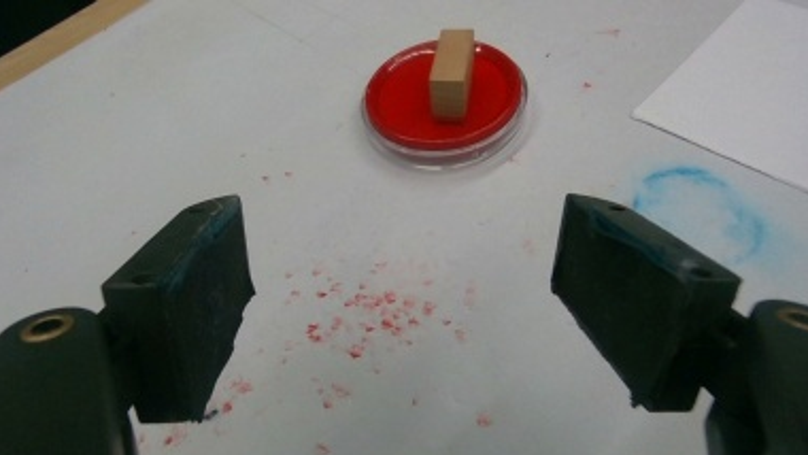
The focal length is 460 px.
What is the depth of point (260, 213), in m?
0.222
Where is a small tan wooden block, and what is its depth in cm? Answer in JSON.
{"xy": [456, 54], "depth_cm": 19.8}
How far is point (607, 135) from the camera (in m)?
0.209
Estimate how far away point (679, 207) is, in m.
0.184
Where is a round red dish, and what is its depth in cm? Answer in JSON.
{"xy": [396, 100], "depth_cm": 22.6}
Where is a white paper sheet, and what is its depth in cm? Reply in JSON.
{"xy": [741, 100], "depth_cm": 20.5}
